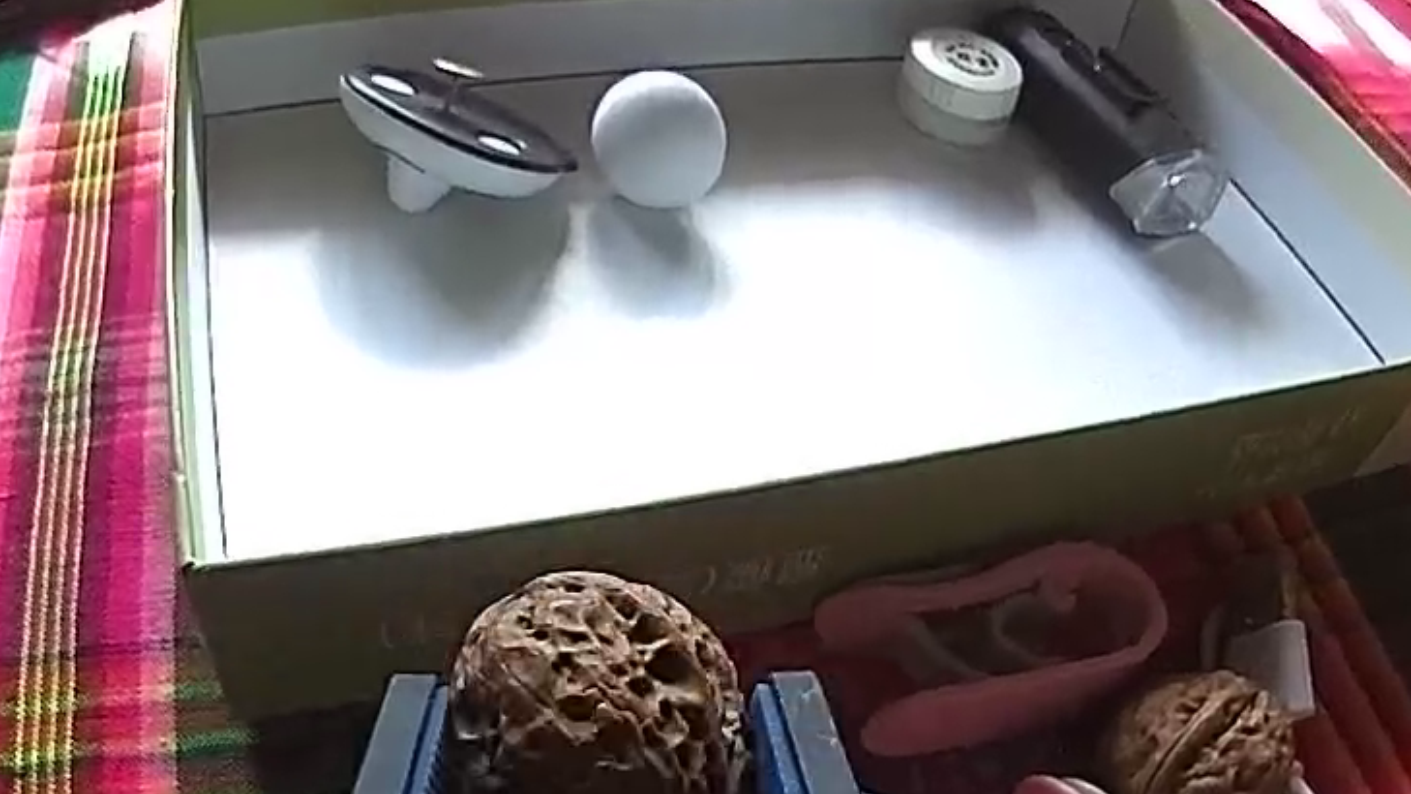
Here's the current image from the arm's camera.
Q1. Using the white ball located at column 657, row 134 as the origin, is the wrinkly brown walnut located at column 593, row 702 up or down along the image's vertical axis?
A1. Down

Q2. Quick check: is the white ball narrow enough for fingers that open to 49 millimetres? Write 1 for yes and 0 for no.
A2. 1

Q3. Which way, closer to the camera or farther from it, must the white ball be carried to arrive at the wrinkly brown walnut?
A3. Closer

